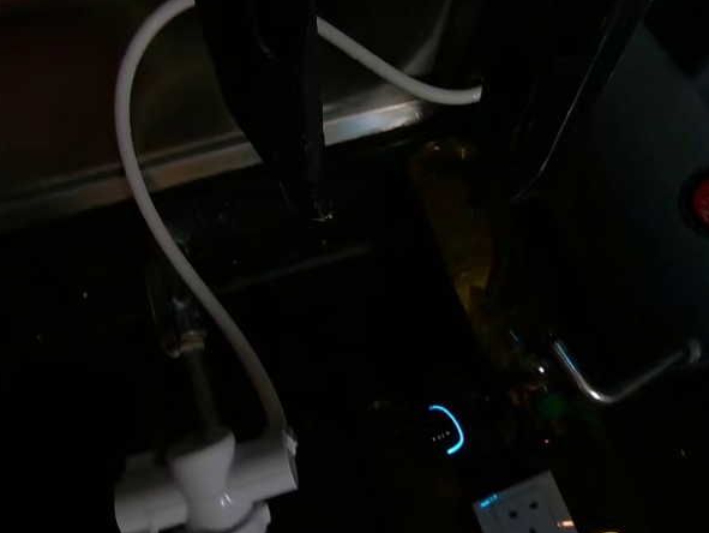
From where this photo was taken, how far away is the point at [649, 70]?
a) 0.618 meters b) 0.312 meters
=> b
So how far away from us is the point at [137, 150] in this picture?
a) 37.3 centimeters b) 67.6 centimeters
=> a
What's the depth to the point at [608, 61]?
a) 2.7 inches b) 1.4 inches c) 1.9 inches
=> a
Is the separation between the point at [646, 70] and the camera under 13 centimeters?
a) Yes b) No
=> b
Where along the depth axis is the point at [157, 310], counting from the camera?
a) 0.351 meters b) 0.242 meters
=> a
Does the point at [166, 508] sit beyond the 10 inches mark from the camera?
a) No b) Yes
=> a
